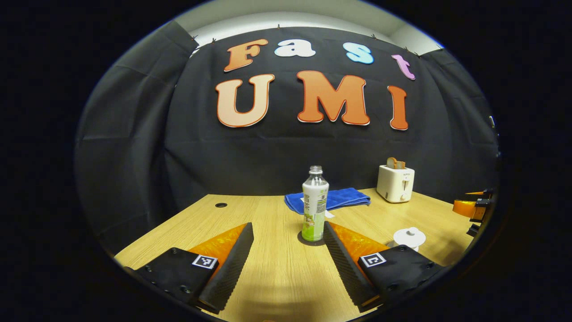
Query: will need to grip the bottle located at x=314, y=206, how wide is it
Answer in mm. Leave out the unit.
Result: 55
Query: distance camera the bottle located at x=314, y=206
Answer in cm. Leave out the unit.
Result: 31.7
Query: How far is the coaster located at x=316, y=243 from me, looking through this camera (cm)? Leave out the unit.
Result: 33.0
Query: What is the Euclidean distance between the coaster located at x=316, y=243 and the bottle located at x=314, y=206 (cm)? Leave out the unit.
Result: 13.6
